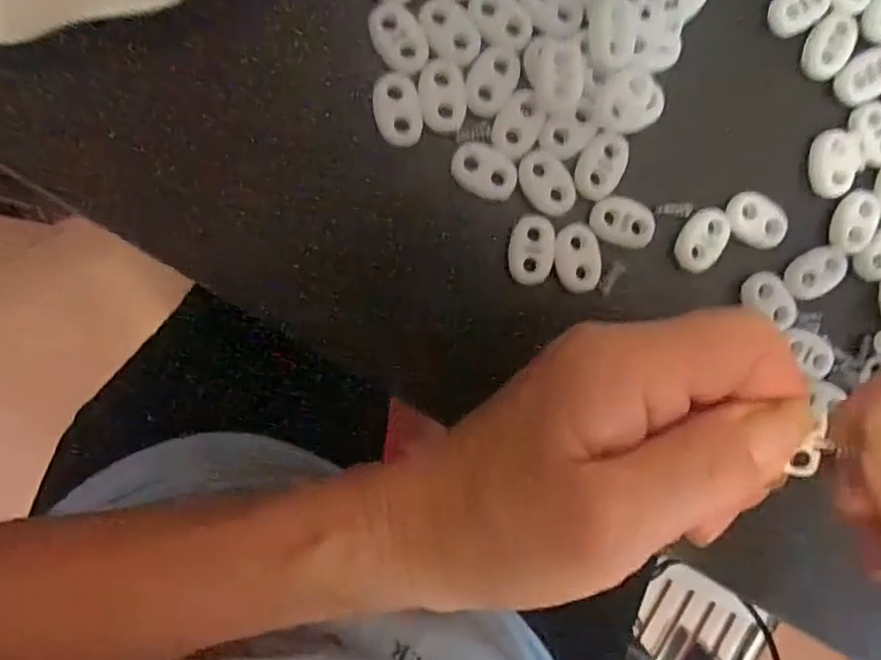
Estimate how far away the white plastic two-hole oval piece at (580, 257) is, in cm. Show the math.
Endpoints: (577, 222), (577, 293)
Physical size ≈ 2.4 cm
Size in the image = 293 - 222 = 71 px
Focal length ≈ 640 px
Distance from the camera = focal length * physical size / size in the image = 640 * 2.4 / 71 = 21.6 cm
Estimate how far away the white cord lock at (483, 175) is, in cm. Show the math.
Endpoints: (453, 154), (515, 187)
Physical size ≈ 2.3 cm
Size in the image = sqrt((515 - 453)^2 + (187 - 154)^2) = 70 px
Distance from the camera = focal length * physical size / size in the image = 640 * 2.3 / 70 = 21.0 cm
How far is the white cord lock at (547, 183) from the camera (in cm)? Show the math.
Endpoints: (523, 157), (568, 210)
Physical size ≈ 2.3 cm
Size in the image = sqrt((568 - 523)^2 + (210 - 157)^2) = 70 px
Distance from the camera = focal length * physical size / size in the image = 640 * 2.3 / 70 = 21.0 cm
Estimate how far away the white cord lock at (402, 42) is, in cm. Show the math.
Endpoints: (377, 5), (419, 70)
Physical size ≈ 2.5 cm
Size in the image = sqrt((419 - 377)^2 + (70 - 5)^2) = 77 px
Distance from the camera = focal length * physical size / size in the image = 640 * 2.5 / 77 = 20.8 cm
